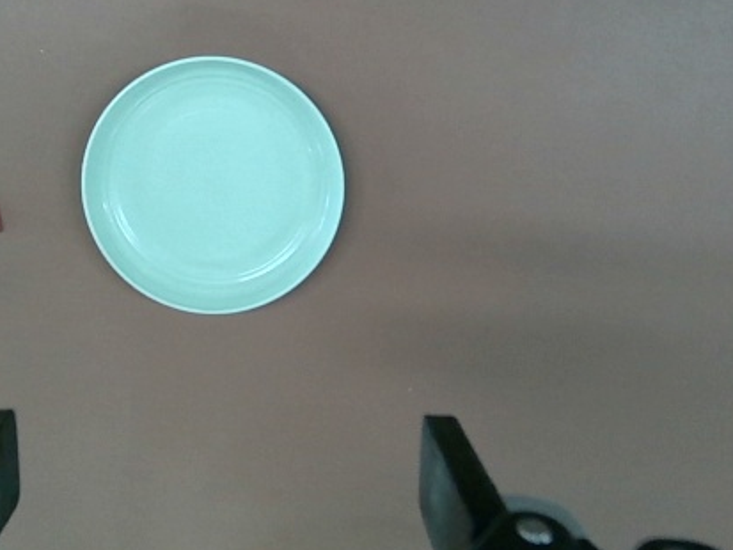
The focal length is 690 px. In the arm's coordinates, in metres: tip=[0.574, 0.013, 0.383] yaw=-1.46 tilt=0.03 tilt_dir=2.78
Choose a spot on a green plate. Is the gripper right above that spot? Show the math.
Green plate: pixel (212, 187)
Where the gripper would land: (259, 186)
Offset right in the picture ≈ -0.037 m
Offset up in the picture ≈ 0.000 m
Picture right, in the arm's axes = (cos(yaw), sin(yaw)) = (cos(-1.46), sin(-1.46)) = (0.111, -0.994)
Picture up, in the arm's axes = (-sin(yaw), cos(yaw)) = (0.994, 0.111)
Move = offset right × picture right + offset up × picture up = -0.037 × (0.111, -0.994) + 0.000 × (0.994, 0.111) = (-0.004, 0.037) m
Goal = tip + move = (0.574, 0.013) + (-0.004, 0.037) = (0.570, 0.050) m
Distance to move = √((-0.004)² + 0.037²) = 0.037 m
Lined up (within 0.02 m)? 0.037 ≥ 0.02, so no
